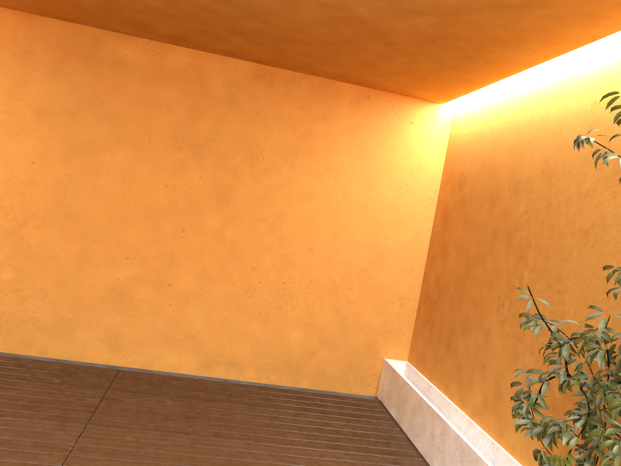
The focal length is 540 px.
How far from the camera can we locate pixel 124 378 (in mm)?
4699

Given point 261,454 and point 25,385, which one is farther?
point 25,385

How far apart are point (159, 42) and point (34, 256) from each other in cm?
223

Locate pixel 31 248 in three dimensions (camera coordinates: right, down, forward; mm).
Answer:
(-2497, 139, 4820)

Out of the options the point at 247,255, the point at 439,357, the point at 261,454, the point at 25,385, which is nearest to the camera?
the point at 261,454

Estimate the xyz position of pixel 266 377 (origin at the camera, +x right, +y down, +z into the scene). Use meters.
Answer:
(-0.43, 1.40, 5.24)

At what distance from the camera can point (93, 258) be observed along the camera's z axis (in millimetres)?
4906

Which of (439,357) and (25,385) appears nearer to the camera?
(25,385)

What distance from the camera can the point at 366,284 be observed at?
5333 mm

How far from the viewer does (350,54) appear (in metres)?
4.23

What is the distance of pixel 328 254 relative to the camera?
5.25 metres

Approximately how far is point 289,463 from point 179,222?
2.39 metres

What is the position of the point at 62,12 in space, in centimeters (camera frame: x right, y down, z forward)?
(-207, -184, 448)

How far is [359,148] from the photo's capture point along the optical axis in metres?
5.23

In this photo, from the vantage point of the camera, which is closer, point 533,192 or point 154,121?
point 533,192

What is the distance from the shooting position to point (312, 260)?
206 inches

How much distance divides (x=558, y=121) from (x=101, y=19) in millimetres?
3651

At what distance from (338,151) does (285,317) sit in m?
1.68

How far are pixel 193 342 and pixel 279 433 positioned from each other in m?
1.40

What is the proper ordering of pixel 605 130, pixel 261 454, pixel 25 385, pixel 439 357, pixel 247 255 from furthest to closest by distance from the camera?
pixel 247 255
pixel 439 357
pixel 25 385
pixel 261 454
pixel 605 130

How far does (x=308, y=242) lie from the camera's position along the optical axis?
5.21 m

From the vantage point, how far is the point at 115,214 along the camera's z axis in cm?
491

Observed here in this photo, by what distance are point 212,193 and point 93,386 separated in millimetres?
1940
